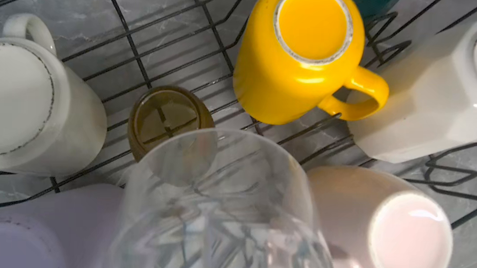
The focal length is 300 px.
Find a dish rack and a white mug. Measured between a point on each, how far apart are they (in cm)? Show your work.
Dish rack: at (471, 187), depth ≈ 31.3 cm
White mug: at (467, 81), depth ≈ 17.7 cm
Offset in the image plane ≈ 14.0 cm
Depth offset = 31.3 − 17.7 = 13.6 cm
Distance = √(offset in the image plane² + depth offset²) = √(14.0² + 13.6²) = 19.5 cm
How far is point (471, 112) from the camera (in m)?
0.181
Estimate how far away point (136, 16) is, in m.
0.308
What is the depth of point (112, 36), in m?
0.302
